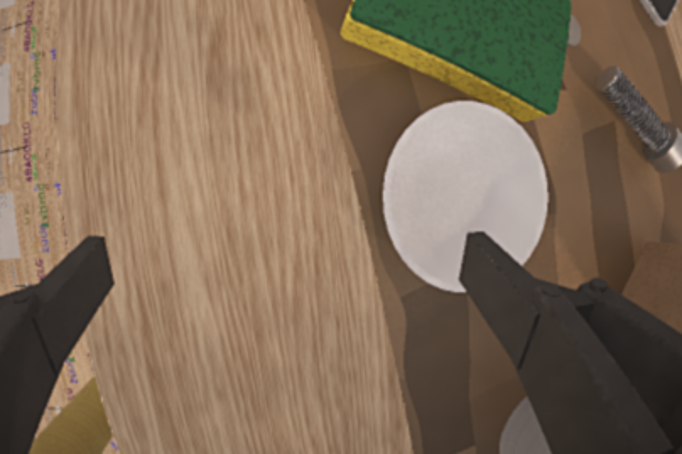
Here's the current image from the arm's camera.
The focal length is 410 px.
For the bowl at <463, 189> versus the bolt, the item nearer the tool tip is the bowl.
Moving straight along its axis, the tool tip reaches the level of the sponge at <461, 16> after 3 inches.
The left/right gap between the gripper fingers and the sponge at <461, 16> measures 3 inches to the right.
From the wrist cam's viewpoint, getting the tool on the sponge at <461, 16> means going up.
